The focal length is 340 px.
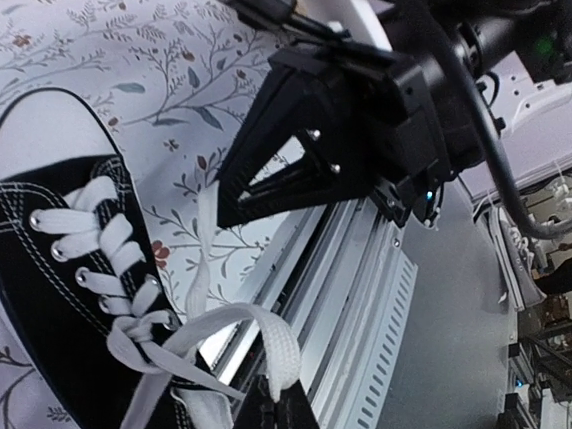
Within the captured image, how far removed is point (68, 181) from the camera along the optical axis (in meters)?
0.133

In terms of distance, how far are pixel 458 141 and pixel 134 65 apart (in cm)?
33.0

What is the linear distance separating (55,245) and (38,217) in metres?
0.015

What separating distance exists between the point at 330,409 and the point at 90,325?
18.6 cm

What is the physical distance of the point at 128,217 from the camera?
14.6 centimetres

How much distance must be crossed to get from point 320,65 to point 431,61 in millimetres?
52

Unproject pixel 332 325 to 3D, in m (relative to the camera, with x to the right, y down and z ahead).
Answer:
(0.038, 0.090, 0.265)

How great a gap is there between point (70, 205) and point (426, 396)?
36.8 centimetres

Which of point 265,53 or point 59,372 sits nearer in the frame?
point 59,372

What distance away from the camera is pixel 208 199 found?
0.146 m

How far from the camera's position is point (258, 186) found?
17.0cm

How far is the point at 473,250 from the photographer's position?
54.7 centimetres

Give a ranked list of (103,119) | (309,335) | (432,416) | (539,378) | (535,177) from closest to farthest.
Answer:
(103,119) < (309,335) < (432,416) < (535,177) < (539,378)

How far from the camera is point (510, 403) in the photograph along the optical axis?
45.2 centimetres

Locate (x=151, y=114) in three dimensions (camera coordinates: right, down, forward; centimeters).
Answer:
(-9.7, -7.2, 22.6)

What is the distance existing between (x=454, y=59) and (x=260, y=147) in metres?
0.084

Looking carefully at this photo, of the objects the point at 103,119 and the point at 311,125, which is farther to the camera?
the point at 103,119

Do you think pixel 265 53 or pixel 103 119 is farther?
pixel 265 53

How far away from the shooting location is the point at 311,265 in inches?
10.84

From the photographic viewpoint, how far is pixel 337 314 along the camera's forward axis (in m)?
0.273

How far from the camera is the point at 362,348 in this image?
275 millimetres

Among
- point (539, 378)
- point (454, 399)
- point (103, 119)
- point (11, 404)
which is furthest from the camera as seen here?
point (539, 378)

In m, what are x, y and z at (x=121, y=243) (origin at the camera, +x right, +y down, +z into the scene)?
(-0.069, 0.012, 0.132)
